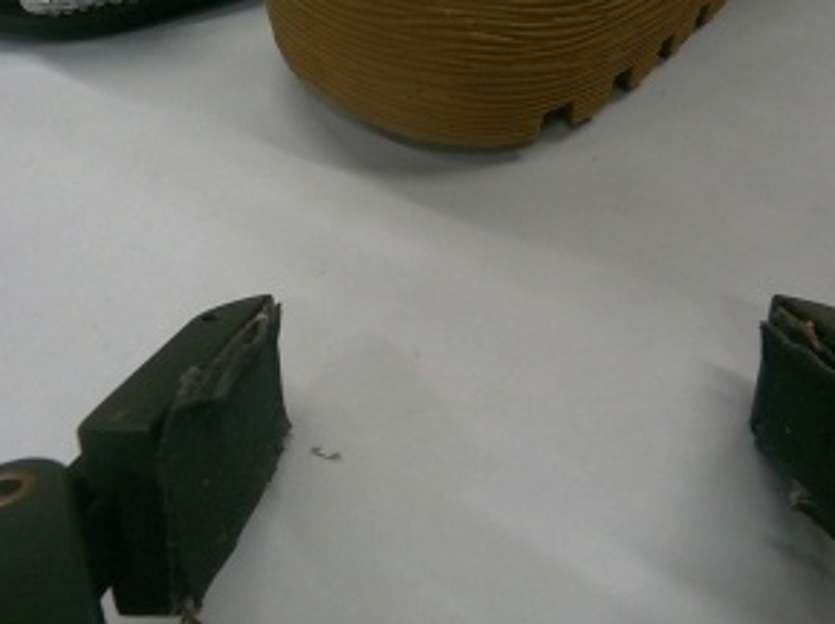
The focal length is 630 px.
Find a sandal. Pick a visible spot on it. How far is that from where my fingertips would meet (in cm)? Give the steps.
Where the fingertips would meet: pixel (513, 333), depth ~ 11.2 cm
Sandal: pixel (457, 44), depth ~ 11.4 cm
Forward = object depth - fingertip depth = 11.4 - 11.2 = 0.2 cm
Right of the fingertips ~ -1.0 cm
Down from the fingertips ~ -5.2 cm
Distance = sqrt(forward**2 + right**2 + down**2) = sqrt(0.2**2 + (-1.0)**2 + (-5.2)**2) = 5.3 cm
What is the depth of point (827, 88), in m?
0.151
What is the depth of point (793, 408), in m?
0.079
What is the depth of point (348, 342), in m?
0.114
